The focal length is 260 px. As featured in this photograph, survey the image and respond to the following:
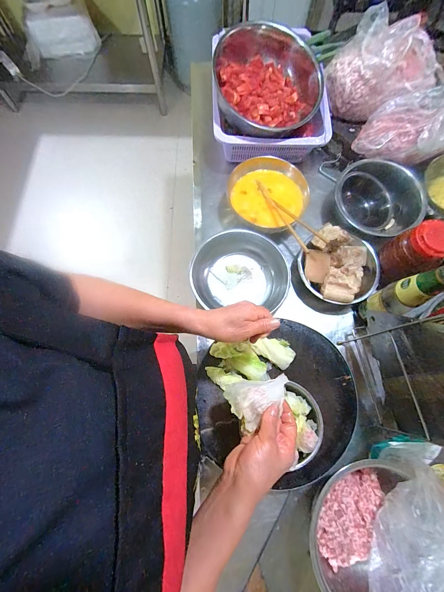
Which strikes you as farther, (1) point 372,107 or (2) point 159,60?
(2) point 159,60

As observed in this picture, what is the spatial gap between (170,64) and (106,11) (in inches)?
16.02

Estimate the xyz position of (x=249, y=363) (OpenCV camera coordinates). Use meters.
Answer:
(0.054, 0.135, 0.502)

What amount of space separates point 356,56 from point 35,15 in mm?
1863

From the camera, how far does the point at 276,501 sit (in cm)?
48.0

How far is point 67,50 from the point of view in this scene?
5.274ft

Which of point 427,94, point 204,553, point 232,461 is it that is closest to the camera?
point 204,553

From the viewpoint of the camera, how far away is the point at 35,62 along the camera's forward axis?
1.507 meters

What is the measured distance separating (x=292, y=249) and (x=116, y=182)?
145.7cm

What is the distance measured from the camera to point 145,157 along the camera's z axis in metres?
1.656

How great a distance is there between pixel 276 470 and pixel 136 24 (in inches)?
89.91

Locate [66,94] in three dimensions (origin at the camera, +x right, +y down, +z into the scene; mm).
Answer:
(-962, -1235, 1639)

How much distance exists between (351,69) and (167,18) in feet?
5.017

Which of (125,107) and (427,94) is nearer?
(427,94)

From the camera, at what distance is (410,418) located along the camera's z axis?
1.385 ft

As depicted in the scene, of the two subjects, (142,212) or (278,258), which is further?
(142,212)

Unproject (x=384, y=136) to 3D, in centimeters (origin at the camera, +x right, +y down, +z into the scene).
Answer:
(37.2, -36.5, 61.5)

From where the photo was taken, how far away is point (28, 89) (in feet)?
5.298

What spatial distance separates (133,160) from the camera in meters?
1.660

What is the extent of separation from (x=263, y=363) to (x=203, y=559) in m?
0.310

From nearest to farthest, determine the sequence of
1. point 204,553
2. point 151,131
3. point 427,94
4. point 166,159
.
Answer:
point 204,553
point 427,94
point 166,159
point 151,131

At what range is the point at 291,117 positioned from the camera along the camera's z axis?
2.184 feet

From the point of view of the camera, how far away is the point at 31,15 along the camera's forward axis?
1.467m
